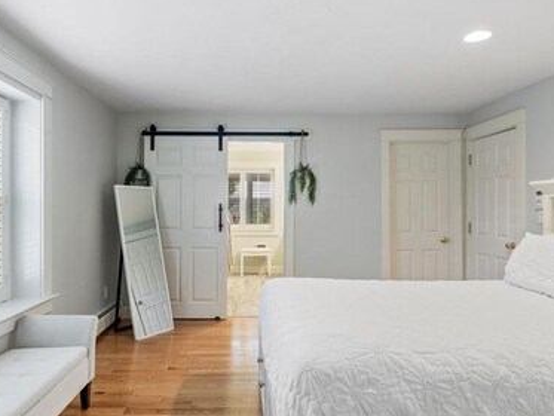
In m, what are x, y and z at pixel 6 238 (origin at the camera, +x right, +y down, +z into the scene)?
(-1.83, 0.21, 2.76)

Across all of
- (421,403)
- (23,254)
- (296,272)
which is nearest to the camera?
(421,403)

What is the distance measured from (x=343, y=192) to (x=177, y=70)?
7.77 feet

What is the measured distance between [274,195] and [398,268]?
11.0 ft

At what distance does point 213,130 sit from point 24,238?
2374 millimetres

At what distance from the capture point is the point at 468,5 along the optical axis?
2294 millimetres

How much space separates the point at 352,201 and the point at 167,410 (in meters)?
3.05

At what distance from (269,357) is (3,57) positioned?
88.2 inches

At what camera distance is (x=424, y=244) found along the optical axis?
16.1 feet

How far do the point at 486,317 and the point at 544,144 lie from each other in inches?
85.8

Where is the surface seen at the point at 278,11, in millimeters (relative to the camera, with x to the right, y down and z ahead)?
(1, -1059, 2306)

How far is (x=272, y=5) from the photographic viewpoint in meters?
2.24

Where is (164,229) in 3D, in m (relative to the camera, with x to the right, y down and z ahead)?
(-1.27, 0.24, 4.69)

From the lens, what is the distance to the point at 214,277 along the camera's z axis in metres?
4.71

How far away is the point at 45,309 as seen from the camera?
2842mm

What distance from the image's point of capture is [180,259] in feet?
15.4

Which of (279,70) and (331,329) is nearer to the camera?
(331,329)

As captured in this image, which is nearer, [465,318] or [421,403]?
[421,403]

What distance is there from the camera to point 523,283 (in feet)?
9.25

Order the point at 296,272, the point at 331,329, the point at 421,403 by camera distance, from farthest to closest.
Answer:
the point at 296,272
the point at 331,329
the point at 421,403

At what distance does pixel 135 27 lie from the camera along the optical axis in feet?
8.10

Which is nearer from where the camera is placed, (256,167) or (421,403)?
(421,403)

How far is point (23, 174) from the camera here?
286 centimetres
